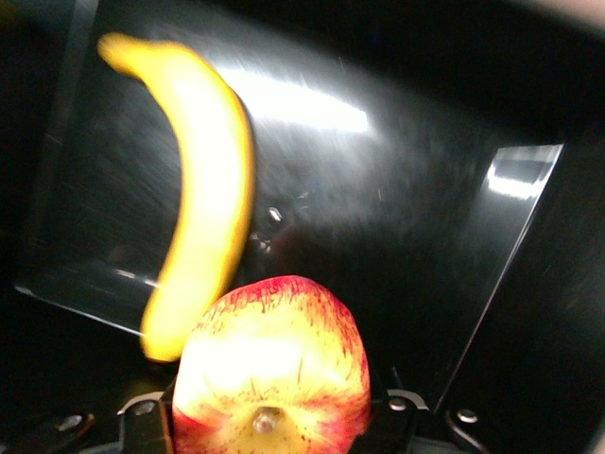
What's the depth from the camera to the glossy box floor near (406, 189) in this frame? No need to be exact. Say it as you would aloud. twenty-three centimetres
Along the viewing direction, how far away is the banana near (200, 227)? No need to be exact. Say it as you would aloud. twenty centimetres
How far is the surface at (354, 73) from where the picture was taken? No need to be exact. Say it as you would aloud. twenty-two centimetres
